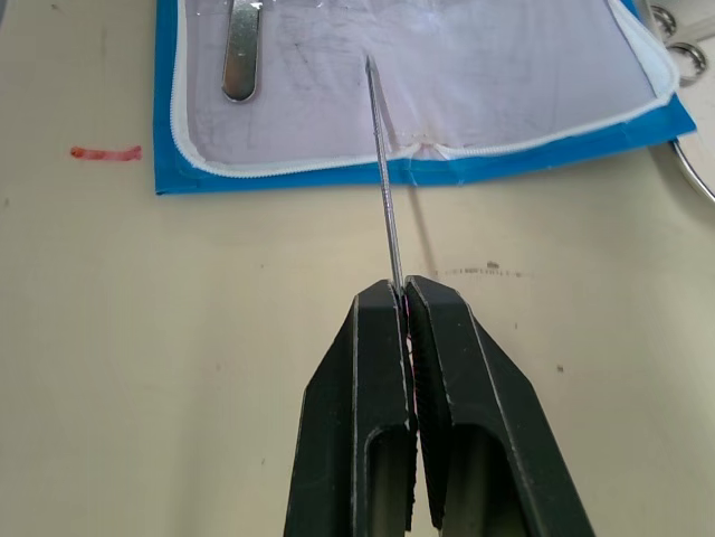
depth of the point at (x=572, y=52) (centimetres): 17
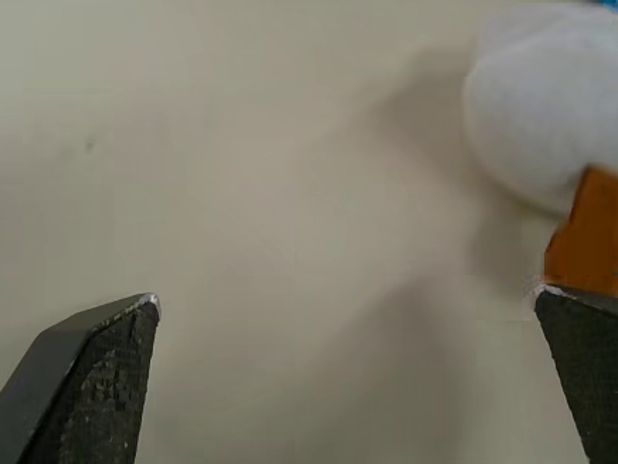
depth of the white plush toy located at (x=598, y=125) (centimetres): 14
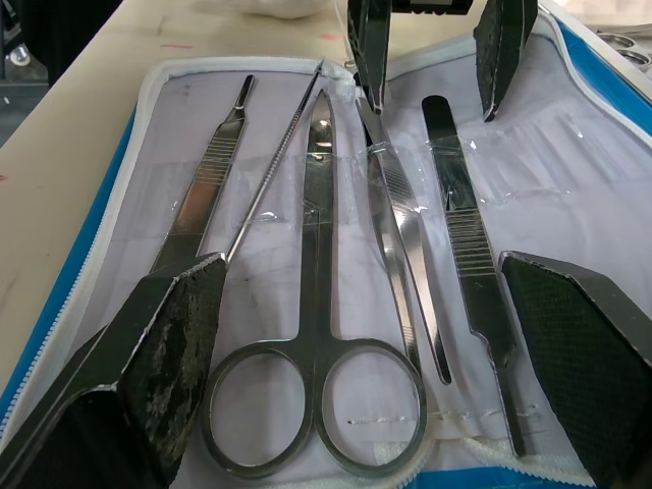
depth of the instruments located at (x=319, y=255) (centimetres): 10
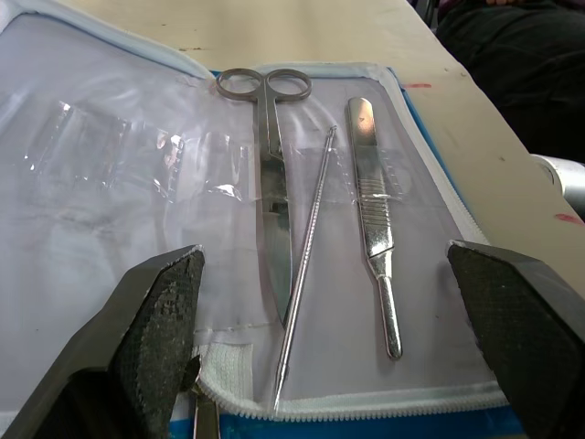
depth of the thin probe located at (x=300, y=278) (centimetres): 10
